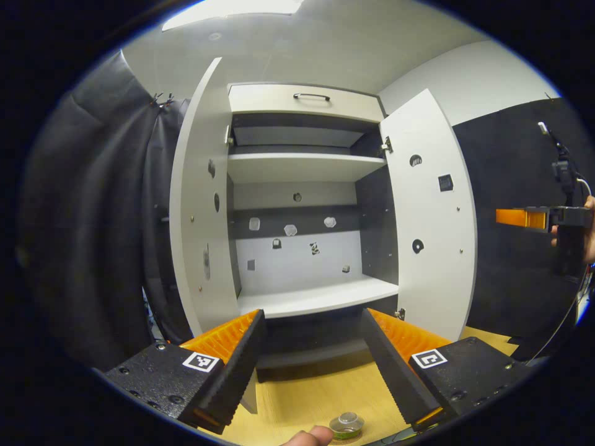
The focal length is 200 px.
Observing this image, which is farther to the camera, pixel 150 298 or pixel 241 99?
pixel 150 298

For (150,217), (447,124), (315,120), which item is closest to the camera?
(447,124)

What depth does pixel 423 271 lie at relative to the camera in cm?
41.3

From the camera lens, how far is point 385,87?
5.775ft

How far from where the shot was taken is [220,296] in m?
0.29

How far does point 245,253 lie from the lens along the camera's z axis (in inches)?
27.12

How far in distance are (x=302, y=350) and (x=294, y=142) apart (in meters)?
0.86

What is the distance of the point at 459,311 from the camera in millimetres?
277

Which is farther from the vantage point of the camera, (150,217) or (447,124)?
(150,217)

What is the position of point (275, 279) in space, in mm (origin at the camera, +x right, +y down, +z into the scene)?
(-83, 237, 701)

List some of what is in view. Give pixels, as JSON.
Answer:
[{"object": "counter", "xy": [313, 396]}, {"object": "bottle", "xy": [346, 425]}]

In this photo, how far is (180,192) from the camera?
0.18m

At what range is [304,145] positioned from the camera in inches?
30.37

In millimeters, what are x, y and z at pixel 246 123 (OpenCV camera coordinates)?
(-162, -349, 531)

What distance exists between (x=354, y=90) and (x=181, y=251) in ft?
2.46

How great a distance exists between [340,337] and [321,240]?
42.5 centimetres

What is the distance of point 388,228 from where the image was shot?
0.58 metres

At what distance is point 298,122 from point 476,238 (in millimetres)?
602
